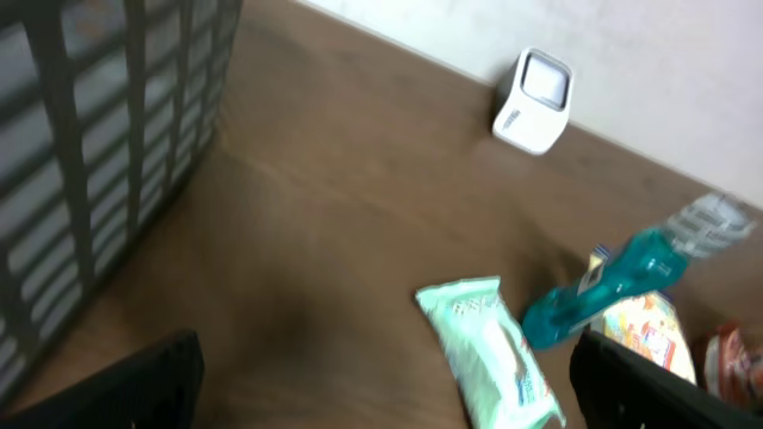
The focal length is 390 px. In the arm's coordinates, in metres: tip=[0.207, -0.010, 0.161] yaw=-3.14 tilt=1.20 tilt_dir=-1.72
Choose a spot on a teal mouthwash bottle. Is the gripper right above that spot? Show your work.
Teal mouthwash bottle: at (711, 224)
Where the gripper would land: below the image
Gap right in the image ≈ 0.215 m
Gap up in the image ≈ 0.113 m
Image right, in the arm's axes = (cos(yaw), sin(yaw)) = (cos(-3.14), sin(-3.14)) = (-1.000, -0.002)
Image up, in the arm's axes = (-sin(yaw), cos(yaw)) = (0.002, -1.000)
Move = gap right × image right + gap up × image up = 0.215 × (-1.000, -0.002) + 0.113 × (0.002, -1.000) = (-0.215, -0.113) m
New position = tip + move = (0.207, -0.010) + (-0.215, -0.113) = (-0.008, -0.123) m
Distance to move = √((-0.215)² + (-0.113)²) = 0.243 m
Lined up (within 0.02 m)? 0.243 ≥ 0.02, so no
